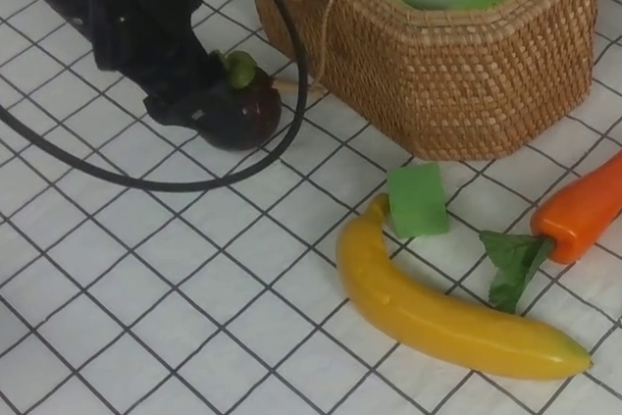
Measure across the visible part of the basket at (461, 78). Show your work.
Real size: about 21.0 cm
Edge pixels: (294, 22), (593, 38)
Apparent size = sqrt((593 - 294)^2 + (38 - 22)^2) = 299 px
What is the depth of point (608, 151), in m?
0.62
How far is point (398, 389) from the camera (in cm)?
53.1
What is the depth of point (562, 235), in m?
0.55
